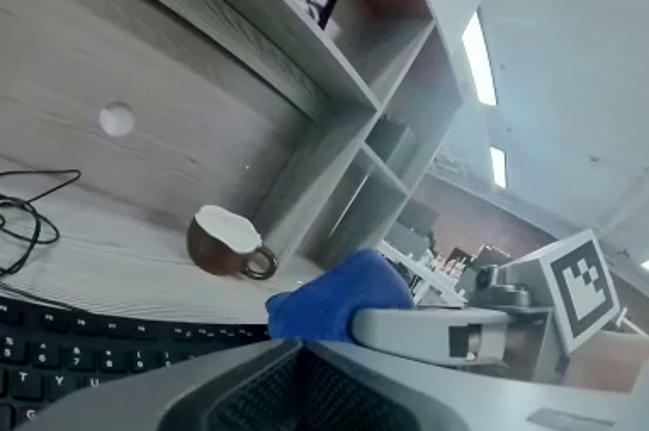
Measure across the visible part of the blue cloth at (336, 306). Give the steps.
Real size ≈ 4.3 cm
Edge pixels: (321, 277), (349, 331)
Size in the image = √((349 - 321)² + (331 - 277)²) = 61 px
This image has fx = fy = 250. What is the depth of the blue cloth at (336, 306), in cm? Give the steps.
Depth = focal length · real size / size in the image = 250 · 4.3 / 61 = 17.6 cm
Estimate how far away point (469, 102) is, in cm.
285.2
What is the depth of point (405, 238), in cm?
255.2
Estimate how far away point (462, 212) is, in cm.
479.3
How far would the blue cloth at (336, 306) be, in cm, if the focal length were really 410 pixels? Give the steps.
Depth = focal length · real size / size in the image = 410 · 4.3 / 61 = 28.9 cm
